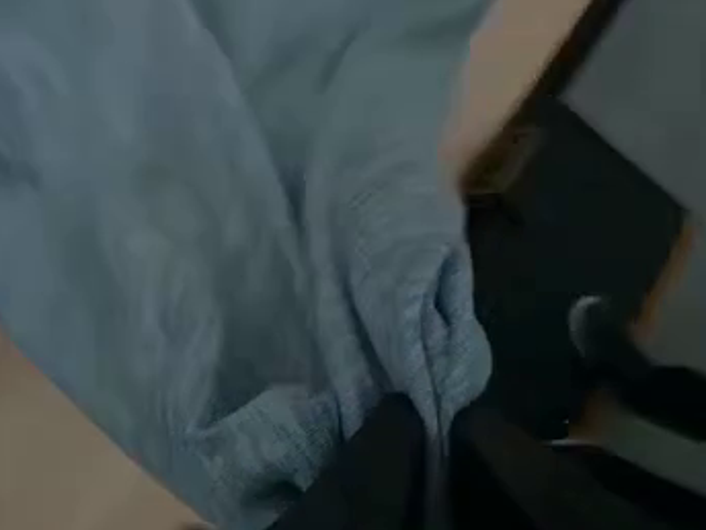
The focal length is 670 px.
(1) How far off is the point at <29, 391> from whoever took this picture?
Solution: 0.315 m
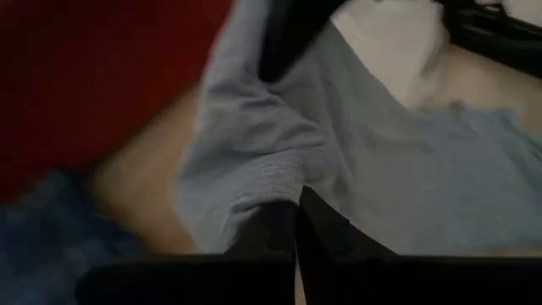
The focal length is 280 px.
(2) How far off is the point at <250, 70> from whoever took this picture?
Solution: 0.132 m
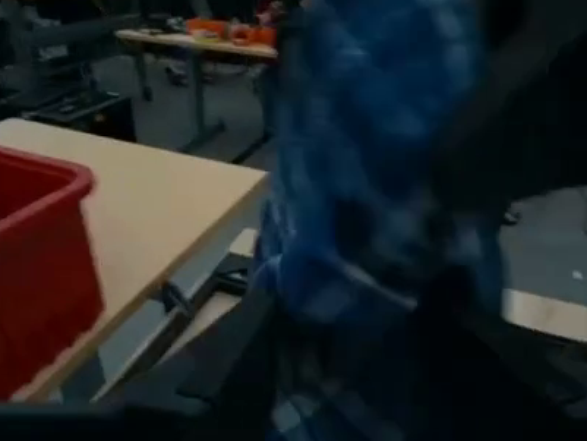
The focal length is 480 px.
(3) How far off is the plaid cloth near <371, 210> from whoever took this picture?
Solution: 0.093 m
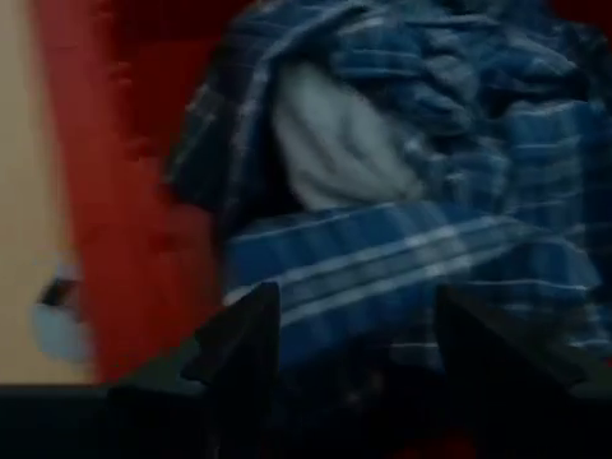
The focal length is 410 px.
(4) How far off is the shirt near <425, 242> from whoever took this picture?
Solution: 0.195 m
